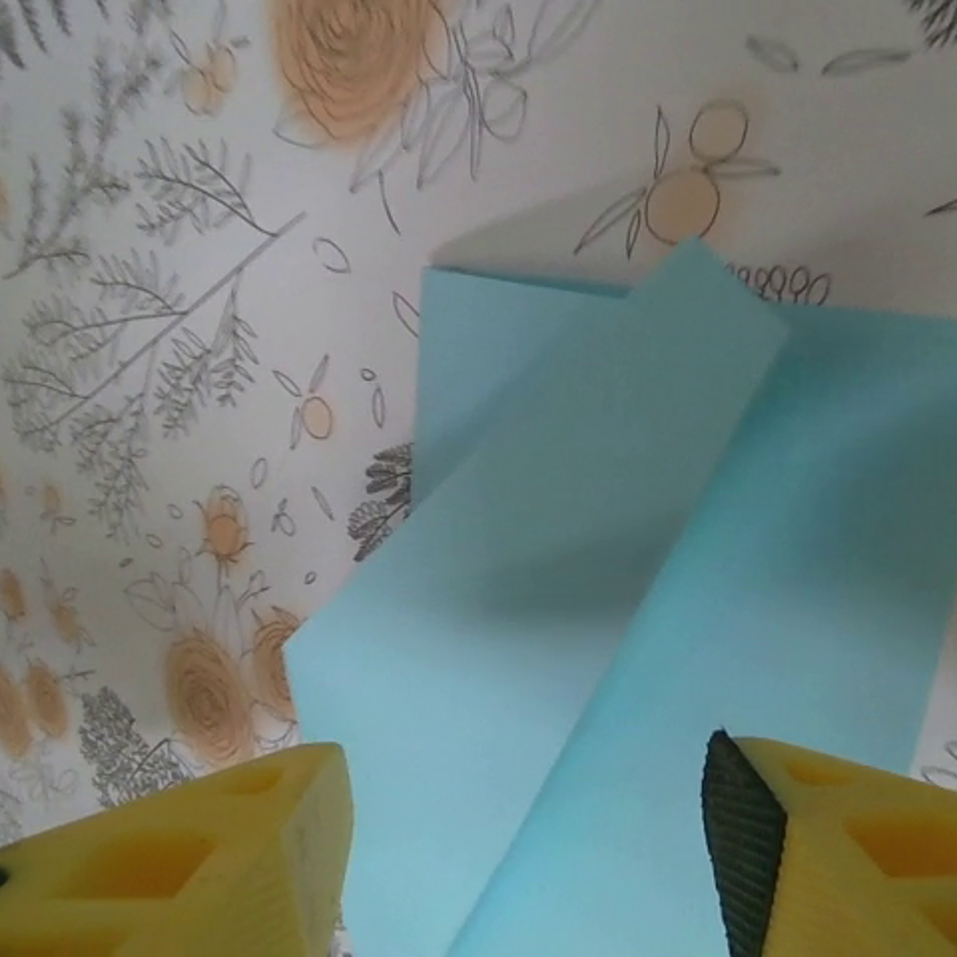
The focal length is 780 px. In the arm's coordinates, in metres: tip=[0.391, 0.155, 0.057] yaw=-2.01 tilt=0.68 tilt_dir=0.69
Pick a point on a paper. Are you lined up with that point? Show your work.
Paper: at (453, 666)
Where the gripper would land if lowered straight down: (682, 660)
Offset right in the image ≈ -0.033 m
Offset up in the image ≈ -0.002 m
Image right, in the arm's axes = (cos(yaw), sin(yaw)) = (cos(-2.01), sin(-2.01)) = (-0.425, -0.905)
Image up, in the arm's axes = (-sin(yaw), cos(yaw)) = (0.905, -0.425)
Move = offset right × image right + offset up × image up = -0.033 × (-0.425, -0.905) + (-0.002) × (0.905, -0.425) = (0.012, 0.031) m
Target = tip + move = (0.391, 0.155) + (0.012, 0.031) = (0.403, 0.186) m
Length of the move = √(0.012² + 0.031²) = 0.033 m
Lined up (within 0.02 m)? 0.033 ≥ 0.02, so no
